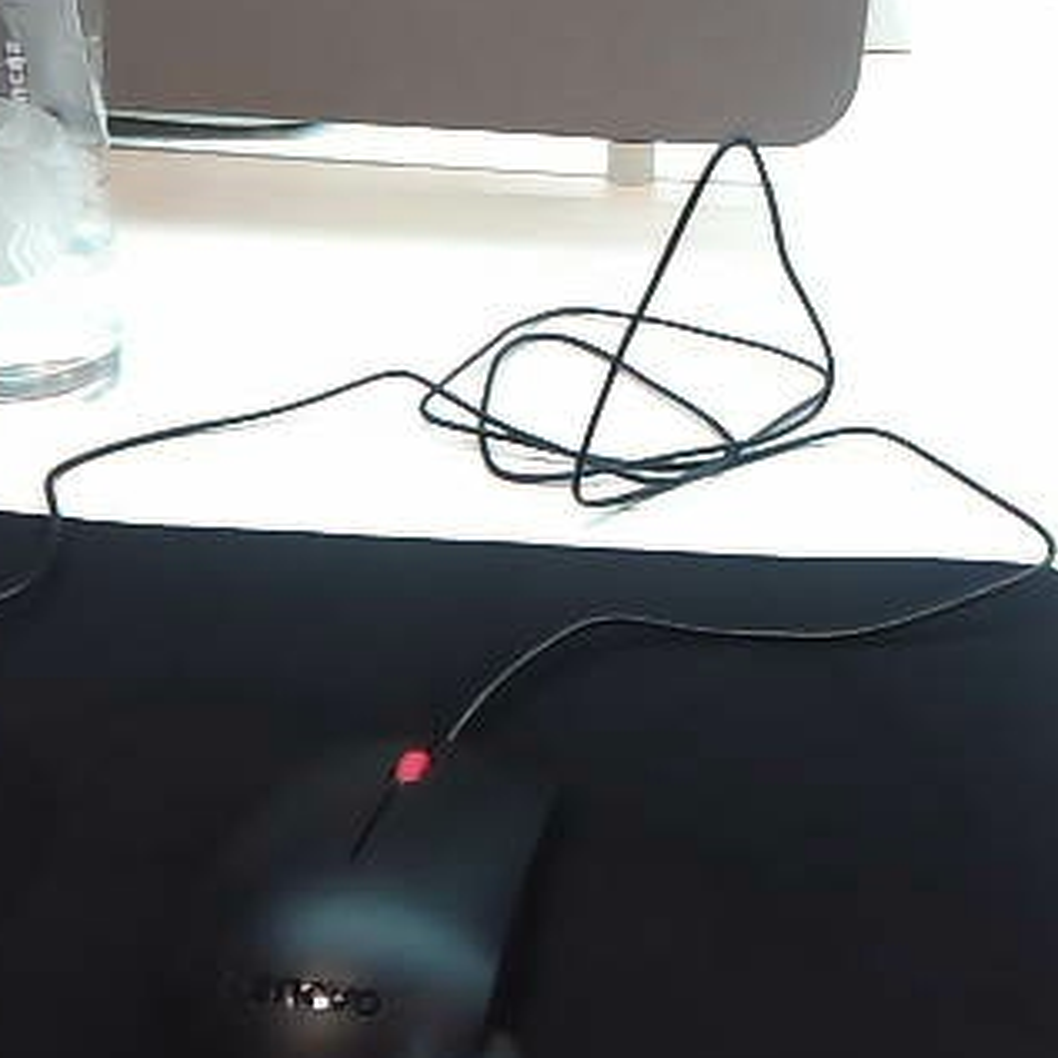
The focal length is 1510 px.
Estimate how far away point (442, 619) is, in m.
0.393
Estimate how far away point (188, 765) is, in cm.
34.1
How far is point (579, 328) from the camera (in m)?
0.569
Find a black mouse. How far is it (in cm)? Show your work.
Position in the image: (358, 909)
Edges: (198, 903), (492, 994)
Span in pixels = sqrt((492 - 198)^2 + (994 - 903)^2) = 308 px
Real span ≈ 5.8 cm
Distance from the camera = focal length * real span / span in pixels = 1510 * 5.8 / 308 = 28.4 cm
